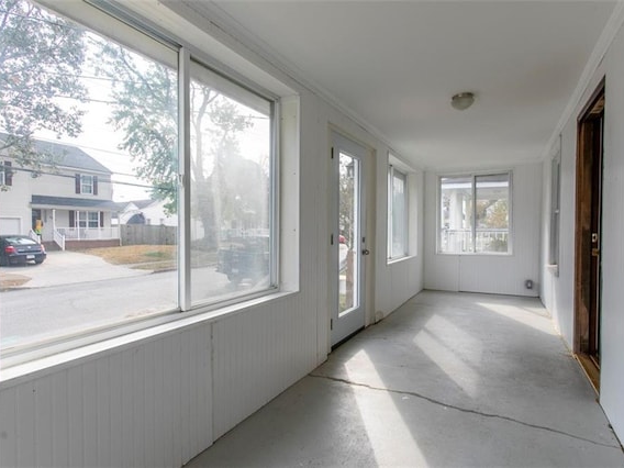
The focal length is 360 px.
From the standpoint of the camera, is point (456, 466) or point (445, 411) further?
point (445, 411)

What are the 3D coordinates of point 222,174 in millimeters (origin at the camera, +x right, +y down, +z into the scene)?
(-578, -386, 2330)

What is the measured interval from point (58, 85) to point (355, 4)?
4.83ft

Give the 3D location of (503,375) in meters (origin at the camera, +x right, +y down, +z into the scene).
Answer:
(1.56, 1.15, 3.00)

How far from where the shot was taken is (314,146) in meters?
3.08

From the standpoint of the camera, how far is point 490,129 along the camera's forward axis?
4316mm

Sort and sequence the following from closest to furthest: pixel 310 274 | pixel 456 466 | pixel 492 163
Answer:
pixel 456 466, pixel 310 274, pixel 492 163

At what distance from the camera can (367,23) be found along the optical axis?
82.9 inches

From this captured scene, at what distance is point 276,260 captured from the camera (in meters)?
2.88

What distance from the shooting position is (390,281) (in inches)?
200

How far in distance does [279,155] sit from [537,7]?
1822mm

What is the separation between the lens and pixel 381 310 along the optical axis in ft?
15.7

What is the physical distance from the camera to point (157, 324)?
6.05ft

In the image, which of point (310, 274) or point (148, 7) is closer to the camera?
point (148, 7)

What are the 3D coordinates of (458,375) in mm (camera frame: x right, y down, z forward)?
(1196, 1153, 2998)

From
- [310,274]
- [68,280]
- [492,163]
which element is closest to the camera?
[68,280]

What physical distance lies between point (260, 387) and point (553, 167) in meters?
4.88

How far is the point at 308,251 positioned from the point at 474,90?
197 centimetres

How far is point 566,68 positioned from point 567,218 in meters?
1.59

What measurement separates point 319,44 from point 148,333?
78.7 inches

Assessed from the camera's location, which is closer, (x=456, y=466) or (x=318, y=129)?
(x=456, y=466)

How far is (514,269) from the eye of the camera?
636cm

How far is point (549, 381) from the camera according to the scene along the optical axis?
2887mm
